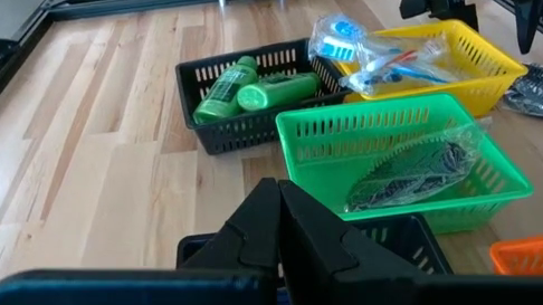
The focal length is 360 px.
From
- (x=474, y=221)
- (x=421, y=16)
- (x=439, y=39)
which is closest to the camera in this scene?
(x=474, y=221)

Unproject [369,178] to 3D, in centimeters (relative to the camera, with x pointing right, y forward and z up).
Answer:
(7.7, 29.7, -2.0)

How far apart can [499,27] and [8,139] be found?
65.0cm

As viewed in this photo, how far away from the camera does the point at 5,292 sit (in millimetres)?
34

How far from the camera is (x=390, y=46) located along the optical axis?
0.33 m

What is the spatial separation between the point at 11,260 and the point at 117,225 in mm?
88

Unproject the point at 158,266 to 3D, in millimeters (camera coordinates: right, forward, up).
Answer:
(-88, 278, -88)

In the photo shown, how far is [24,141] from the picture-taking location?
38.9 cm

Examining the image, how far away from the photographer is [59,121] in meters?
0.41

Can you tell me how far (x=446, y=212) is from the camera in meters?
0.26

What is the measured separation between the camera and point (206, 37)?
542 millimetres

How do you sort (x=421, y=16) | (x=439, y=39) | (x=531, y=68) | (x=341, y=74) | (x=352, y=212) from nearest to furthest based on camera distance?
(x=352, y=212) < (x=341, y=74) < (x=439, y=39) < (x=531, y=68) < (x=421, y=16)

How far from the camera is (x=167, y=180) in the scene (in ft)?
1.11

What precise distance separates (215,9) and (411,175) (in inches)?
18.86

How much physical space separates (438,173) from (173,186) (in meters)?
0.22

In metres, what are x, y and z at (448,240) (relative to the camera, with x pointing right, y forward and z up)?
(0.133, 0.287, -0.067)

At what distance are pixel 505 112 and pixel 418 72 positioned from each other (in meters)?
0.11

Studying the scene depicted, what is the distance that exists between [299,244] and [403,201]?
0.566ft

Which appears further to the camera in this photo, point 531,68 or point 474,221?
point 531,68

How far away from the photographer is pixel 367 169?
33.7 centimetres

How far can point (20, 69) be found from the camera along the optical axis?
50.6 cm

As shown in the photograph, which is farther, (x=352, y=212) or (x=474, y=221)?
(x=474, y=221)

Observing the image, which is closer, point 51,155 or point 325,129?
point 325,129
